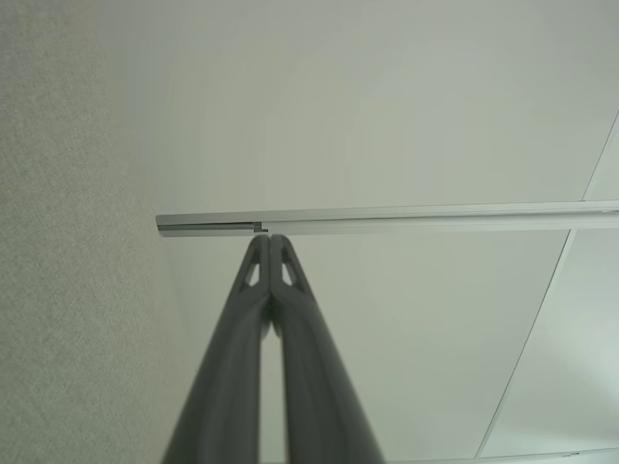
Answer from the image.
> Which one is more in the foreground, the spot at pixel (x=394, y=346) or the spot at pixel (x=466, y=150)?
spot at pixel (x=466, y=150)
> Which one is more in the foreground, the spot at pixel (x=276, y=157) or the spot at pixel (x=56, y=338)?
spot at pixel (x=56, y=338)
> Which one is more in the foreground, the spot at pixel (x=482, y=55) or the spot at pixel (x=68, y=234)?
spot at pixel (x=68, y=234)
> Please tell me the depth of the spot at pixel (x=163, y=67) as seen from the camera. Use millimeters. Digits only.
550
